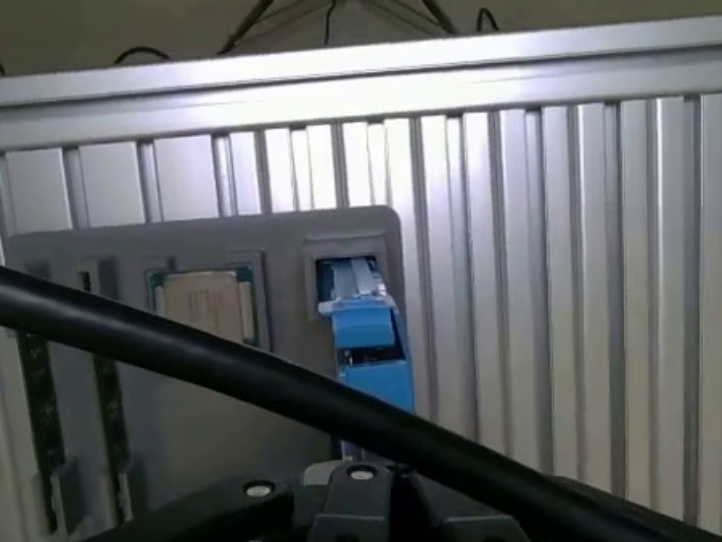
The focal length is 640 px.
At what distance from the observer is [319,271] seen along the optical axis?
296 mm

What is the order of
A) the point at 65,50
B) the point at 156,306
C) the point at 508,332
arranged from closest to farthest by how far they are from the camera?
the point at 156,306, the point at 508,332, the point at 65,50

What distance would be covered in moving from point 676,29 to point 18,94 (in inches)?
13.20

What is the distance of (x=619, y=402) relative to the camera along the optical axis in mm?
349

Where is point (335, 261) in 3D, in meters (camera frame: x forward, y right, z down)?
(0.291, -0.012, -0.004)

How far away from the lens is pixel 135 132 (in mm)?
322

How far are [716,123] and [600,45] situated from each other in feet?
0.240

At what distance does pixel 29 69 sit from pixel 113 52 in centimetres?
16.0

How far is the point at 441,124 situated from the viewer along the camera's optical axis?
325 mm

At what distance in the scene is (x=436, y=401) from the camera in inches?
13.61

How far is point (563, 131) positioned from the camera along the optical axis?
327mm

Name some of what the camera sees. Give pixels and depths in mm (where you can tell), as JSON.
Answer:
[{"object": "black cable", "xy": [114, 328]}, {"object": "disk", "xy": [365, 335], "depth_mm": 168}]

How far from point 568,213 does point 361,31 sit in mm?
804

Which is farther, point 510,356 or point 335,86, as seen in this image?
point 510,356

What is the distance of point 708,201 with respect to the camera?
334mm

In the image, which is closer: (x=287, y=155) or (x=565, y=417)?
(x=287, y=155)

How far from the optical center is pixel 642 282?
13.34 inches

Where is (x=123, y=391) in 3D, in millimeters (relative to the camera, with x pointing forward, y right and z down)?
(335, -128, 65)
